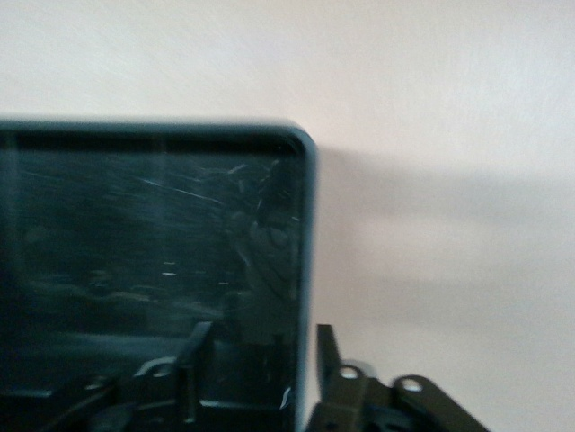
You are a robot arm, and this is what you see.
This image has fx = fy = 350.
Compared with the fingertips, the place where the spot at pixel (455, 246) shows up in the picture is higher.
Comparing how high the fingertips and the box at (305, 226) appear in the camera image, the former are lower.
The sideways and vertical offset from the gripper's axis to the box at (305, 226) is 2.3 centimetres right and 4.5 centimetres up.
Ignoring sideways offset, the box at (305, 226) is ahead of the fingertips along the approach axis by 8.0 centimetres.
